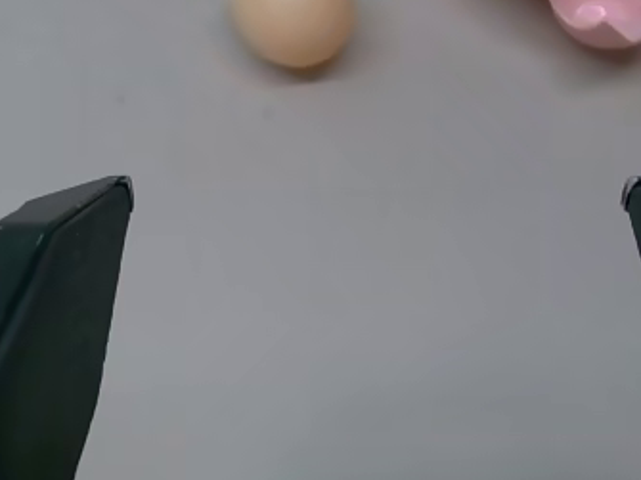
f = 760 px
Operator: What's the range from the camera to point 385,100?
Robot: 23.1 centimetres
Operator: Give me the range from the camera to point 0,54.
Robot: 24.2 centimetres
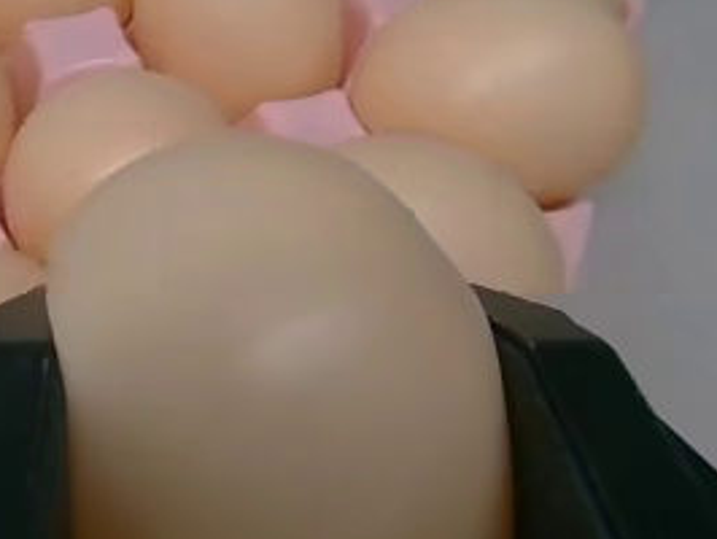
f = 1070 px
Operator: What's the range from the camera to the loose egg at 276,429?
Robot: 7.4 centimetres
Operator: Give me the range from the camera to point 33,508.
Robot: 6.3 centimetres
